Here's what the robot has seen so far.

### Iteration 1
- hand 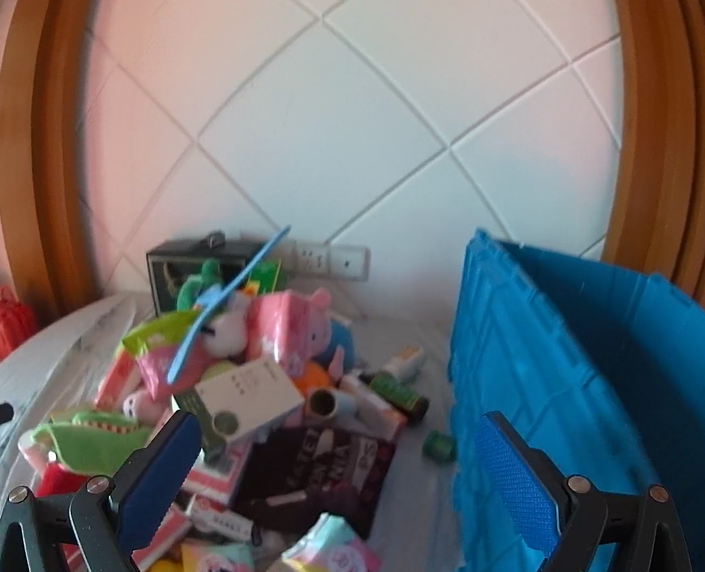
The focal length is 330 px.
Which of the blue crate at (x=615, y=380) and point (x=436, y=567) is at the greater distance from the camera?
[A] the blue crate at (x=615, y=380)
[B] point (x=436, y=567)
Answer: A
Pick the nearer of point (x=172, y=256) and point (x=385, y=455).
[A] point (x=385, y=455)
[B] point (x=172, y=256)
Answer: A

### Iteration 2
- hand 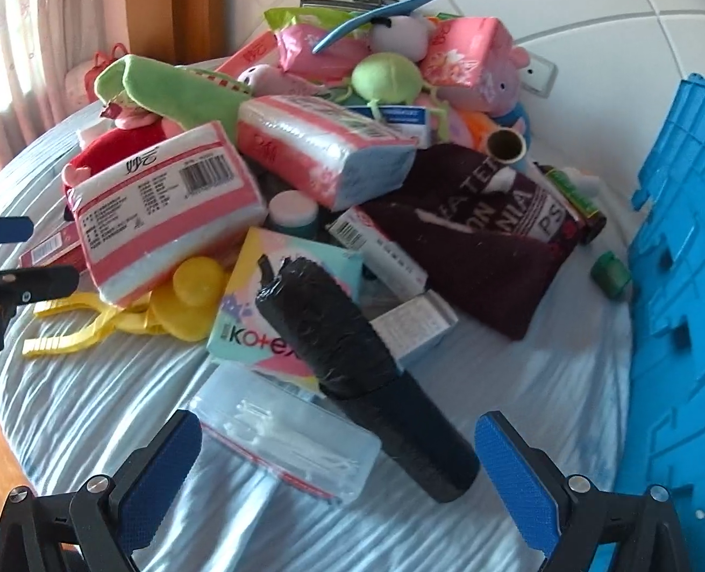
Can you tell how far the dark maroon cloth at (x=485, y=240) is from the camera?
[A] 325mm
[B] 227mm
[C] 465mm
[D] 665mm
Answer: B
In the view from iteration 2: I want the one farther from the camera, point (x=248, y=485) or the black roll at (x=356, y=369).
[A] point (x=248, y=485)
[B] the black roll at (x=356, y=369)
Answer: A
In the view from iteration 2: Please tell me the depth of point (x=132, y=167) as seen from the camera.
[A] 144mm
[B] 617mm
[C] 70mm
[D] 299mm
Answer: A
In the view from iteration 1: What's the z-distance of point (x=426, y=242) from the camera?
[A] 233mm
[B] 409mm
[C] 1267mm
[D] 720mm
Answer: D
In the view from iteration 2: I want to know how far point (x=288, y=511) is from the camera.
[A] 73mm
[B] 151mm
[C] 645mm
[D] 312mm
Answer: B
